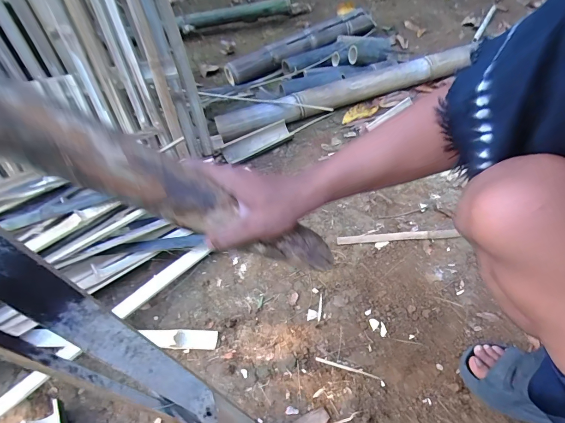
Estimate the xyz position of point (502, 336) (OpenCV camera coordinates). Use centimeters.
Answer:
(43.7, 24.8, 61.5)

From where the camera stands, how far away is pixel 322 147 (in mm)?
1141

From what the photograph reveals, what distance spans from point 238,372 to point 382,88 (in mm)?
1073

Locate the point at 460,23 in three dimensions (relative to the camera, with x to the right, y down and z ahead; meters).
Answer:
(0.844, -0.885, 1.589)

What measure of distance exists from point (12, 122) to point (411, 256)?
2.306 feet

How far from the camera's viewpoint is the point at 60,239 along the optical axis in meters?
0.79

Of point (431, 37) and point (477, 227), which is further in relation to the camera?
point (431, 37)

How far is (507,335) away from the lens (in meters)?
0.61

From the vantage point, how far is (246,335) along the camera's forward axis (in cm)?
69.4

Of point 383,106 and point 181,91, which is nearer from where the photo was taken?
point 181,91

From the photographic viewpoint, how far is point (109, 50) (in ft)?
2.94

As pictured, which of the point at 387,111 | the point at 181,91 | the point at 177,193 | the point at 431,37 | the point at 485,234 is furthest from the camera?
the point at 431,37

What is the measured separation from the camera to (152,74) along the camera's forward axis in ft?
3.05

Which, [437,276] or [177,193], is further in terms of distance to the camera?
[437,276]

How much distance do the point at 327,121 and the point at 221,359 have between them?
0.87 m

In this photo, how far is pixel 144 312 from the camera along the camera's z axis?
0.77 meters

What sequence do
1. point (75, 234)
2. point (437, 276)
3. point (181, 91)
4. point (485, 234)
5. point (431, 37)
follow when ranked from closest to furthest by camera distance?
1. point (485, 234)
2. point (437, 276)
3. point (75, 234)
4. point (181, 91)
5. point (431, 37)

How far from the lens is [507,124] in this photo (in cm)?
29.5

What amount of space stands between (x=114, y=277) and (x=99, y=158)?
58.7 cm

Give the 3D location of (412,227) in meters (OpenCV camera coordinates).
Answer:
(0.328, 0.041, 0.819)

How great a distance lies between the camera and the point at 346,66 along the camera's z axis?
4.401ft

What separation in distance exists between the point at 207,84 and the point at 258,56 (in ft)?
0.81

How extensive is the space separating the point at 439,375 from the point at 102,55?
3.378 feet
